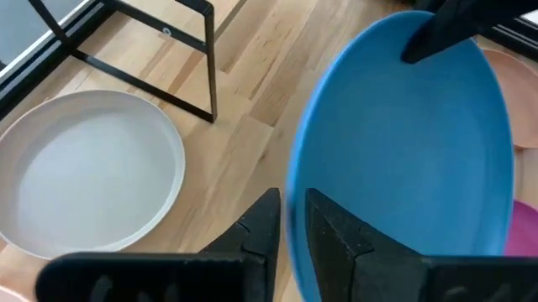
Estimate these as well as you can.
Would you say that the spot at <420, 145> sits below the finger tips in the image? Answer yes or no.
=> No.
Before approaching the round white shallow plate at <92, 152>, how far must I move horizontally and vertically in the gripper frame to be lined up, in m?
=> 0.211 metres to the left, then 0.048 metres down.
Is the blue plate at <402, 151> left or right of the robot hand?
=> Right.
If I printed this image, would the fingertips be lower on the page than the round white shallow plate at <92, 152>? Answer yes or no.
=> Yes.
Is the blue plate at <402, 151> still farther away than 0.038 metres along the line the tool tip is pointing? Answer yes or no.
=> Yes.
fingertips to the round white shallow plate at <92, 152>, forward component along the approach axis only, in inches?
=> Approximately 7.5 inches.
